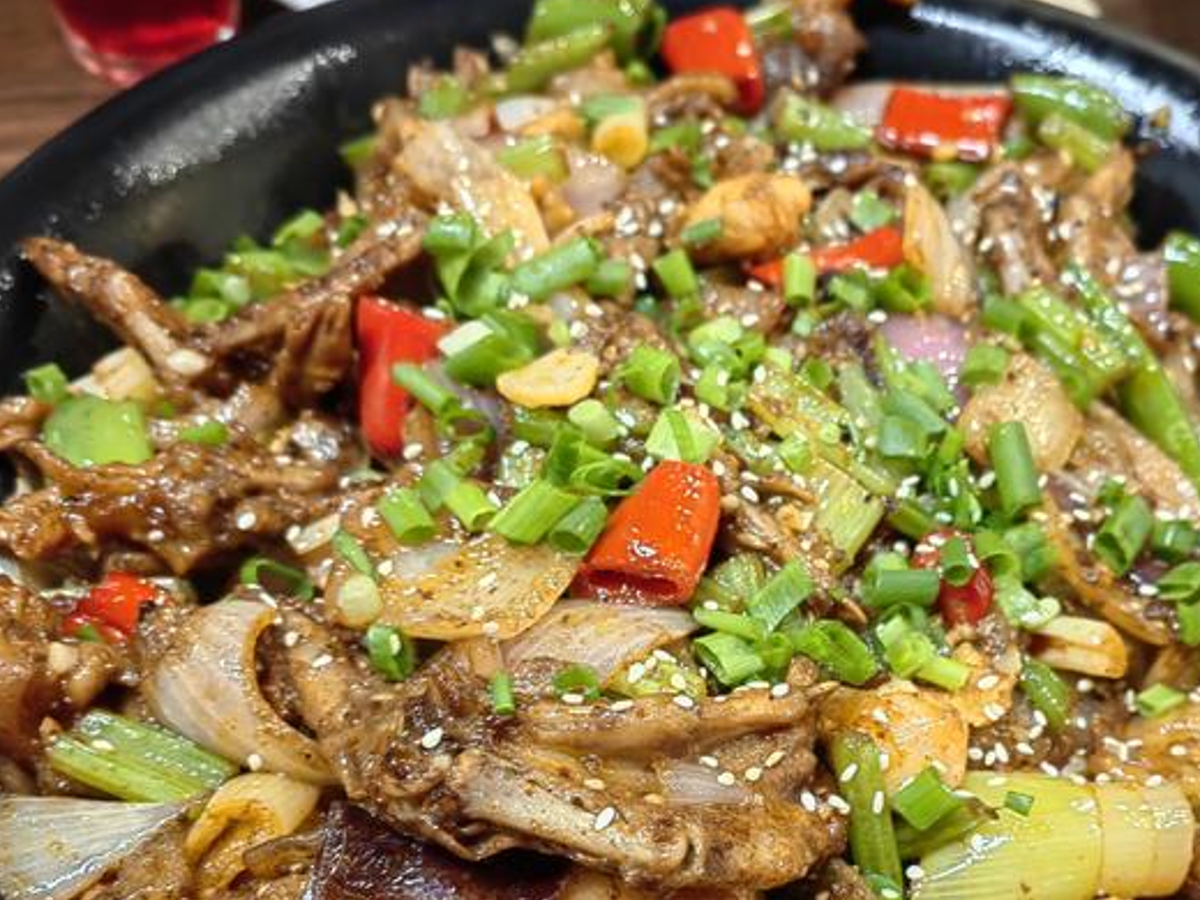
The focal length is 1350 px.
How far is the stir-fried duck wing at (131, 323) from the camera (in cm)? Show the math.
Edge pixels: (38, 237), (204, 380)
Actual size ≈ 4.4 cm
Apparent size = sqrt((204 - 38)^2 + (380 - 237)^2) = 219 px
Depth = focal length * actual size / apparent size = 1350 * 4.4 / 219 = 27.1 cm
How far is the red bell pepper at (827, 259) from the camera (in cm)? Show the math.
Edge pixels: (752, 276), (902, 232)
Actual size ≈ 3.3 cm
Apparent size = sqrt((902 - 752)^2 + (276 - 232)^2) = 156 px
Depth = focal length * actual size / apparent size = 1350 * 3.3 / 156 = 28.6 cm
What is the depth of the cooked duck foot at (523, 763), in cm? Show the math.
Edge pixels: (300, 718), (828, 811)
Actual size ≈ 7.8 cm
Apparent size = sqrt((828 - 300)^2 + (811 - 718)^2) = 536 px
Depth = focal length * actual size / apparent size = 1350 * 7.8 / 536 = 19.6 cm
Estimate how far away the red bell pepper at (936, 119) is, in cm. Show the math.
Edge pixels: (880, 120), (1004, 128)
Actual size ≈ 3.2 cm
Apparent size = sqrt((1004 - 880)^2 + (128 - 120)^2) = 124 px
Depth = focal length * actual size / apparent size = 1350 * 3.2 / 124 = 34.8 cm
